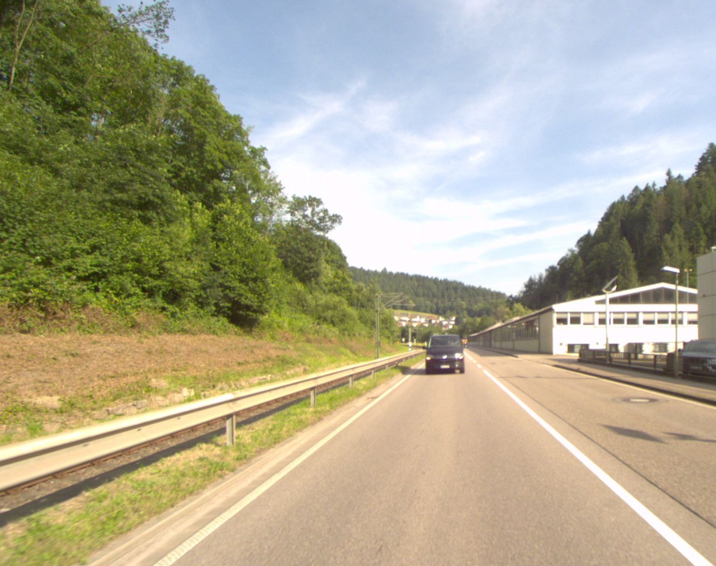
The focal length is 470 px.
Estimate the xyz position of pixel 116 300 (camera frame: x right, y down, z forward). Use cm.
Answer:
(-994, 96, 2269)

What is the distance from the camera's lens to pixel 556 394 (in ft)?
41.5

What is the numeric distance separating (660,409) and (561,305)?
1269 inches

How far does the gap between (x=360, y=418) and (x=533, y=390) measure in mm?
6529

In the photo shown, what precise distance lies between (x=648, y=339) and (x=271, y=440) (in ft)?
131

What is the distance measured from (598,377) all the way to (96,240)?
843 inches

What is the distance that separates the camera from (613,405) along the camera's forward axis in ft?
32.7

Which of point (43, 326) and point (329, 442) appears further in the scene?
point (43, 326)

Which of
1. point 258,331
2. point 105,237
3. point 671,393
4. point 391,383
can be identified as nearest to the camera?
point 671,393

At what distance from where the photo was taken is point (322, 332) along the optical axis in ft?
172

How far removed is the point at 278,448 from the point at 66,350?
1310 cm

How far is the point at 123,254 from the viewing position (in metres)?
23.5

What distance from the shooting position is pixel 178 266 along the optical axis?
97.6 ft

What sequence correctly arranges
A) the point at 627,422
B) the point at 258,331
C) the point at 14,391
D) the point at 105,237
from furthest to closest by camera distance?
the point at 258,331 > the point at 105,237 > the point at 14,391 > the point at 627,422

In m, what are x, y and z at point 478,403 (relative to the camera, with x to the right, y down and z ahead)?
(3.26, 3.18, 11.74)

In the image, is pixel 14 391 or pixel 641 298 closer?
pixel 14 391

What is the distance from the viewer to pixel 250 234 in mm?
32939

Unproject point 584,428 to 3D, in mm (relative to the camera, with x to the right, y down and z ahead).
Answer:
(4101, 2597, 7549)

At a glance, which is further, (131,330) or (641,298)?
(641,298)

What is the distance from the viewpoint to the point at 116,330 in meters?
22.1

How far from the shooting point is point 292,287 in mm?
77630

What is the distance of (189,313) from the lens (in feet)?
87.8

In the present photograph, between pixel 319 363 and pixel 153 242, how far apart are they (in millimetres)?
15361
